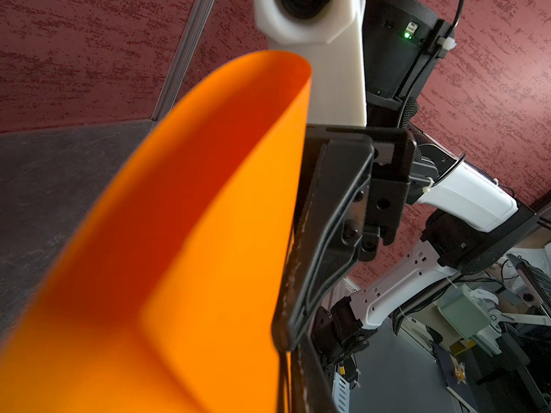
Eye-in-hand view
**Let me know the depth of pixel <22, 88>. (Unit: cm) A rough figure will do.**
About 50 centimetres.

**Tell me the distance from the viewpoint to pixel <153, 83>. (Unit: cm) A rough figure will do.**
About 77 centimetres.

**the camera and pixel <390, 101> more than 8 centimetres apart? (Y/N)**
Y.

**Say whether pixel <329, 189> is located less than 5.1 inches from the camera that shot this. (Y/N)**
Y.

